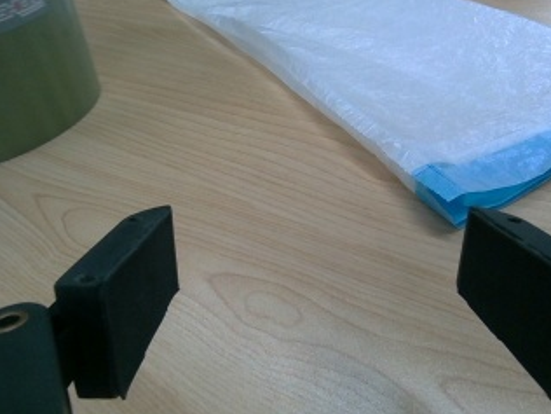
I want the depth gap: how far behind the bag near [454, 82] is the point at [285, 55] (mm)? 57 millimetres.
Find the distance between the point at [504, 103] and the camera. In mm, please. 239 millimetres.
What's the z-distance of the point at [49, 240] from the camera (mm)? 193 millimetres.
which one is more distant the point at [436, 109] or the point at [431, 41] The point at [431, 41].
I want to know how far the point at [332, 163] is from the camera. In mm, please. 217 millimetres.
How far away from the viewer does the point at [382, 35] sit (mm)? 346 millimetres.
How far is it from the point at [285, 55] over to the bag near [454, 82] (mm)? 139 millimetres.
